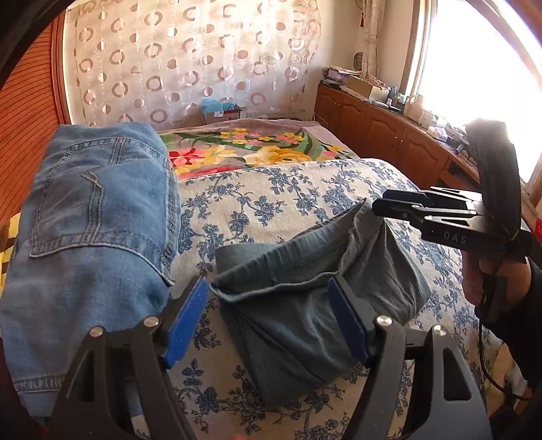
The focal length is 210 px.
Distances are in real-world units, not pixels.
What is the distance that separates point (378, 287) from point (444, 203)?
0.418 ft

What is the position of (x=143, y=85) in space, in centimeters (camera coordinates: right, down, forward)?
(-108.5, -120.3, 123.6)

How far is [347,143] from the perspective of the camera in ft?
5.654

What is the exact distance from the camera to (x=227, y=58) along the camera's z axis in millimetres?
1371

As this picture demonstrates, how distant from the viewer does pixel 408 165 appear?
1.171m

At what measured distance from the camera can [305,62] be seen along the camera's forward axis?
154.2 centimetres

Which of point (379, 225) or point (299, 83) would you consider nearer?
point (379, 225)

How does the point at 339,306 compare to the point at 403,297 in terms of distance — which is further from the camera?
the point at 403,297

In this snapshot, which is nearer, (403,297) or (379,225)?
(403,297)

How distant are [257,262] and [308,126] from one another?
1357 millimetres

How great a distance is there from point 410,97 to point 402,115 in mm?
245

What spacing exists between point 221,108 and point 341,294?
190.6 cm

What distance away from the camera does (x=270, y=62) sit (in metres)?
1.485

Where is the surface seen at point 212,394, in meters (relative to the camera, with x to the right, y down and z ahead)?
(-0.044, 0.132, 0.118)

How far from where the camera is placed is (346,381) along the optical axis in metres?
0.131

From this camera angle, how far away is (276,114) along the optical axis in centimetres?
188.2

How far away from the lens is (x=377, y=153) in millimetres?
1413

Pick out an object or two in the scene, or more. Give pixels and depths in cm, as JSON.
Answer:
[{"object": "folded grey-blue cotton pants", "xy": [305, 298], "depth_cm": 15.5}]
